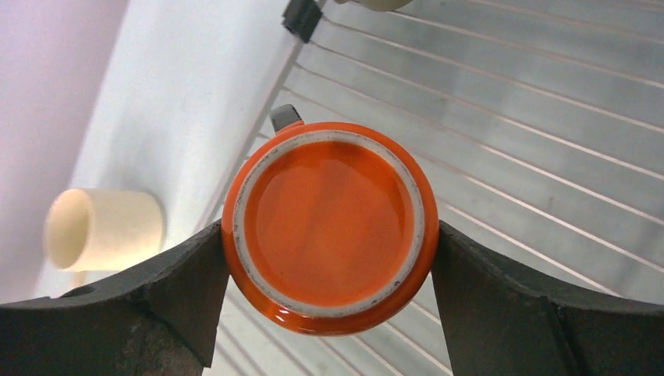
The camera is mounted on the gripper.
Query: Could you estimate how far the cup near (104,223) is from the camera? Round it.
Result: The cup near (104,223) sits about 36 cm away.
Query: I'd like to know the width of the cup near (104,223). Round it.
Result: That'd be about 9 cm.
